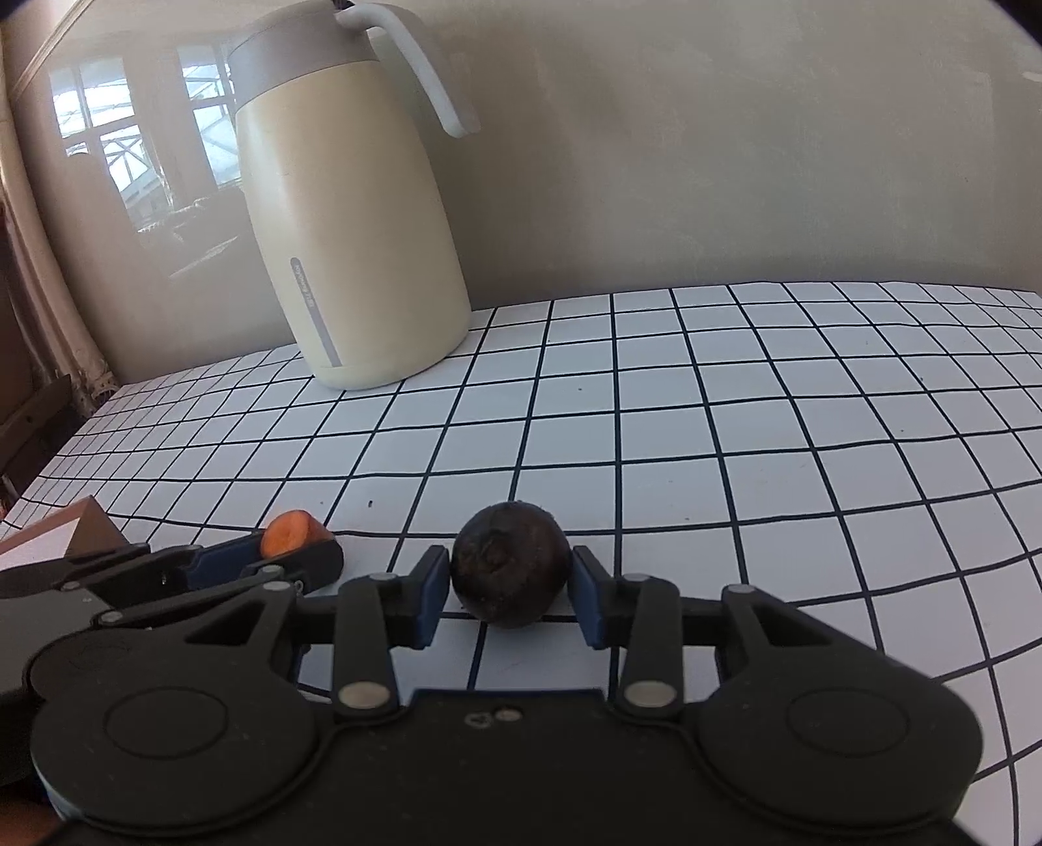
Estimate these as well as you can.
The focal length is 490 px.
Operator: Would a camera move just long enough to touch the dark round fruit at <512, 553> be too short to touch the cream thermos jug at <349, 221>? Return JSON.
Robot: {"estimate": "yes"}
Operator: Which of the dark round fruit at <512, 553> or the cream thermos jug at <349, 221> leaves more empty space between itself and the top of the image? Return JSON.
Robot: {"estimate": "the dark round fruit"}
Operator: Working up from the photo's lower edge, would the dark round fruit at <512, 553> be met later than the cream thermos jug at <349, 221>? Return JSON.
Robot: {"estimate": "no"}
Operator: If a detector's box slid from the cream thermos jug at <349, 221> onto the dark round fruit at <512, 553> by mistake, did it slide left or right? Return JSON.
Robot: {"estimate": "right"}
Operator: If the dark round fruit at <512, 553> and the cream thermos jug at <349, 221> were packed in a box in reverse order from how the photo shows them, which side would the dark round fruit at <512, 553> be on, left or right? Return JSON.
Robot: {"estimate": "left"}
Operator: If a radar at the camera scanned the scene, which of the cream thermos jug at <349, 221> or the dark round fruit at <512, 553> would give the longer echo delay? Return JSON.
Robot: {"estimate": "the cream thermos jug"}
